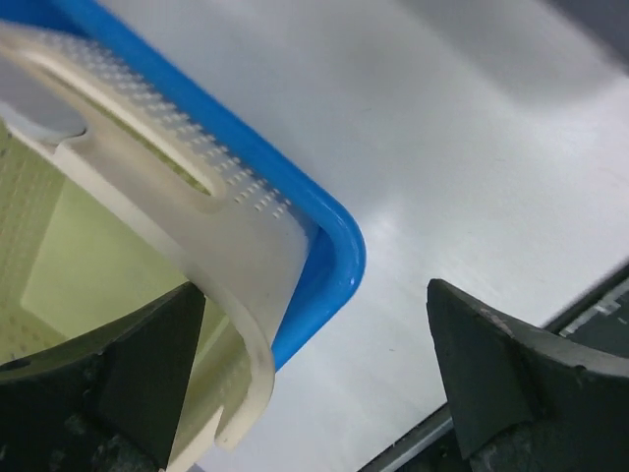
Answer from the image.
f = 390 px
Q1. What lateral offset separates the cream perforated plastic basket near (x=130, y=208) from the gripper's fingertips?
A. 2.5 inches right B. 2.5 inches left
A1. B.

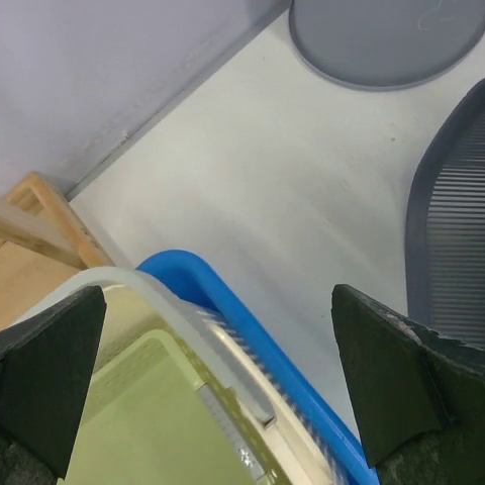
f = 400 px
Q2. What lateral offset separates the pale green insert near (x=150, y=431) from the gripper's fingertips?
A. 3.0 inches right B. 3.0 inches left
A2. B.

